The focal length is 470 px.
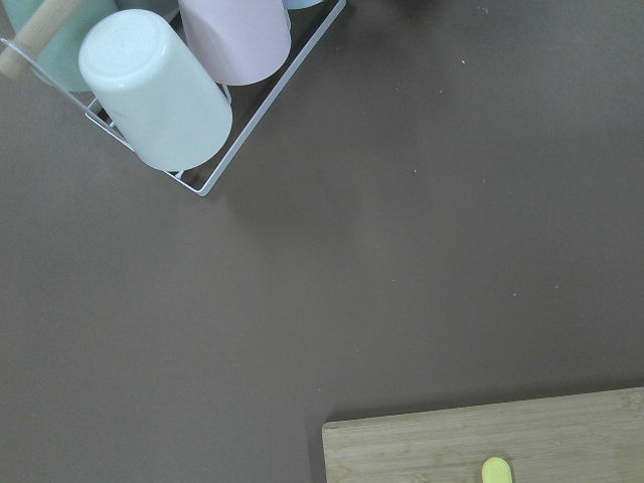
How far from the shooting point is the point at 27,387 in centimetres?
39.8

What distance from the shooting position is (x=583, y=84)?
415 mm

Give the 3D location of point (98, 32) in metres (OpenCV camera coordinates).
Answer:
(-0.127, -0.120, 0.263)

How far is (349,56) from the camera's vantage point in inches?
16.82

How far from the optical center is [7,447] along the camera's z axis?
0.392 metres

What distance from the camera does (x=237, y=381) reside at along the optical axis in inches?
15.43

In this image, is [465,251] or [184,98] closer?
[184,98]

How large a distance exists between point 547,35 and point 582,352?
0.281m

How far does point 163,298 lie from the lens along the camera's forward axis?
404mm

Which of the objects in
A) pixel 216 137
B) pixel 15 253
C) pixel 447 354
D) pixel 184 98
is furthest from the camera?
pixel 15 253

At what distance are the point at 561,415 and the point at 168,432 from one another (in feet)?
1.035

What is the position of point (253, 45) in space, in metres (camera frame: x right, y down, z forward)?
(-0.046, -0.131, 0.310)

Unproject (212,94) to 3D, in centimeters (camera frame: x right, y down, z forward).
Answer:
(-7.2, -9.8, 30.6)

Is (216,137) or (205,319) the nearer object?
(216,137)

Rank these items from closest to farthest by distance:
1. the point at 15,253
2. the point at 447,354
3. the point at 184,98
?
the point at 184,98 < the point at 447,354 < the point at 15,253

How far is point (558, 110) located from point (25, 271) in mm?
492

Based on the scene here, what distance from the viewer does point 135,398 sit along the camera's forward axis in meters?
0.393

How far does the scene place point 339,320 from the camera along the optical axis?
395mm

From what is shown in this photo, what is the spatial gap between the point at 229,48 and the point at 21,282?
11.04 inches

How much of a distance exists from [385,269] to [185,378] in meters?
0.193

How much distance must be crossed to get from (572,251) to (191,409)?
0.346m

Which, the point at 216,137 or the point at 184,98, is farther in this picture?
the point at 216,137

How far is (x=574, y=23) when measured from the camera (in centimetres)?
42.3
